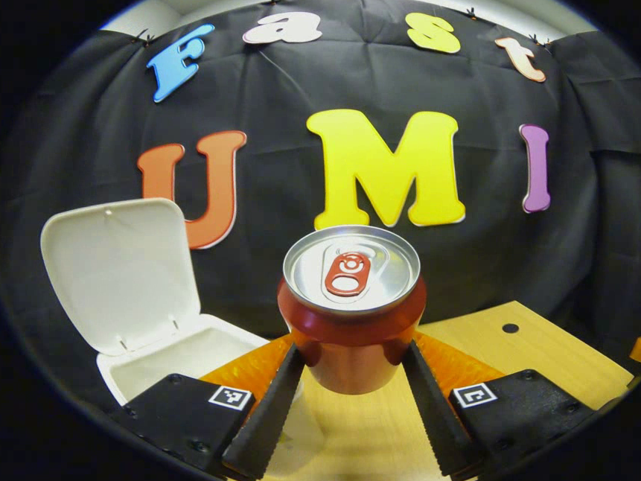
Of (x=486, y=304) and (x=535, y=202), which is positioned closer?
(x=535, y=202)

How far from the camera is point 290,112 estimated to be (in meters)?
0.459

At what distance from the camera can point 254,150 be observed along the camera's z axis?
476 millimetres

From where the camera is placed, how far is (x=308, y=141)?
18.58 inches

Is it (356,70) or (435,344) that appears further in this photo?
(356,70)

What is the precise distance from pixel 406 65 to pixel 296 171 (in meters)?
0.441

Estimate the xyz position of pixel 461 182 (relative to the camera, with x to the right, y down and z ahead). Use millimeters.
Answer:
(322, -154, 467)

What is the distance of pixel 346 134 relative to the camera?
1.517 feet

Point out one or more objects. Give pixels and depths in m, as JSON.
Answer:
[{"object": "wooden table", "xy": [537, 357], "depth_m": 0.311}, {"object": "orange-red pop can", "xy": [350, 312], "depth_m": 0.077}, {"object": "white garbage bin", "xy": [180, 357], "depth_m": 0.250}]

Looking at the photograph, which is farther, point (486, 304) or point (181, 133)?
point (486, 304)

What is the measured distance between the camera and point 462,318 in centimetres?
57.2

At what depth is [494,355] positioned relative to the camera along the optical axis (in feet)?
1.260

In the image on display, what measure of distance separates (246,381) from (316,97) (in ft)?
1.874

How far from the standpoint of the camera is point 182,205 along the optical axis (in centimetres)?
49.9

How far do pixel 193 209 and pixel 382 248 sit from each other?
529mm

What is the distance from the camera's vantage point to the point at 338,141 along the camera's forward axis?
46.6 cm

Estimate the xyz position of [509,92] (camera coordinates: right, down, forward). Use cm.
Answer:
(49.2, -47.0, 36.7)

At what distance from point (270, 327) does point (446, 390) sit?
579mm
